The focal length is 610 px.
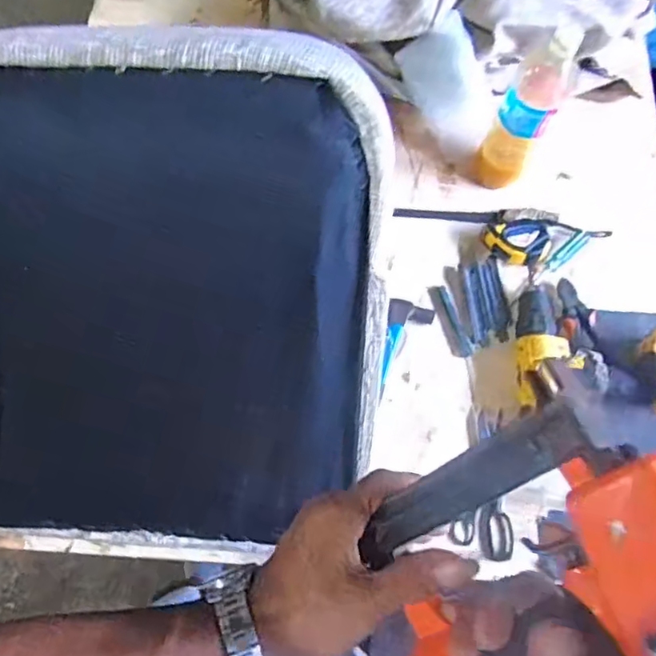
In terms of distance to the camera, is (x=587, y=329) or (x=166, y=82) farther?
(x=587, y=329)

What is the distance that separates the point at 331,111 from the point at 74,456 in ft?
1.575

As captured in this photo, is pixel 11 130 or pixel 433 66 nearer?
pixel 11 130

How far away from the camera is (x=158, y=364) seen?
669 millimetres

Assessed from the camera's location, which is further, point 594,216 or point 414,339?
point 594,216

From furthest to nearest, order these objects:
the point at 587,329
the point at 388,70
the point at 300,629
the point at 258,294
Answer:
1. the point at 388,70
2. the point at 587,329
3. the point at 258,294
4. the point at 300,629

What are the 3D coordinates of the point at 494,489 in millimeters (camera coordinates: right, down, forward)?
(89, 87, 332)

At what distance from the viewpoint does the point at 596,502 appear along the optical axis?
270mm

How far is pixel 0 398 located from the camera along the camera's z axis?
2.130 feet

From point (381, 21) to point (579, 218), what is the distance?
0.421 m

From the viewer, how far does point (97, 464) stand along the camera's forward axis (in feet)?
2.279

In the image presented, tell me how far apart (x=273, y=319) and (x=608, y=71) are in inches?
28.92

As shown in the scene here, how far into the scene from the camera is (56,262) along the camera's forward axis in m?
0.610

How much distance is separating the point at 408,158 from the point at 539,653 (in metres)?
0.804

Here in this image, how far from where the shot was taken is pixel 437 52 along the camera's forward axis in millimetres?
894

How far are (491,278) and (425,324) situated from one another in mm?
124

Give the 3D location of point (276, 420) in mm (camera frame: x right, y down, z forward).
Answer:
(-56, 100, 655)

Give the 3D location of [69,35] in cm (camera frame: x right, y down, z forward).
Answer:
(-22.8, -25.7, 52.2)

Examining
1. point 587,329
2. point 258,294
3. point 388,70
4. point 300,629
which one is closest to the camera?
point 300,629

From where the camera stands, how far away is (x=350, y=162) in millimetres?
538

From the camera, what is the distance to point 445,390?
2.780ft

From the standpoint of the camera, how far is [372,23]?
87.3cm

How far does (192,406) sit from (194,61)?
35.8 cm
